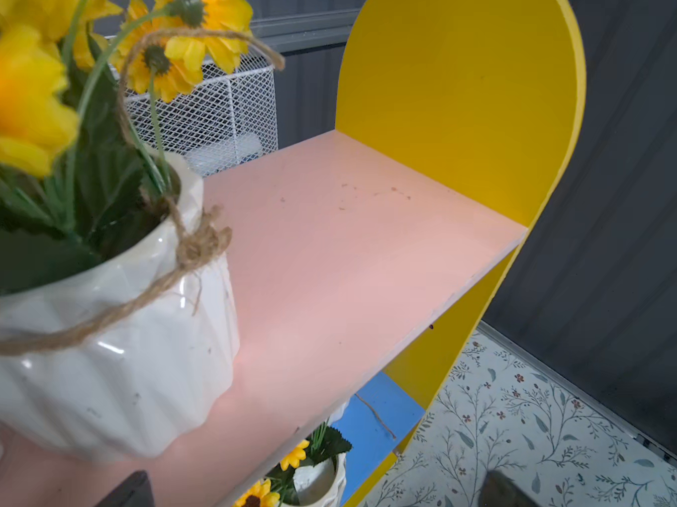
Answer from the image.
If someone accidentally deleted half the image and the twine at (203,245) vanished, which half went, right or left? -> Left.
Would a person facing the camera need to reach to their left to get the twine? -> No.
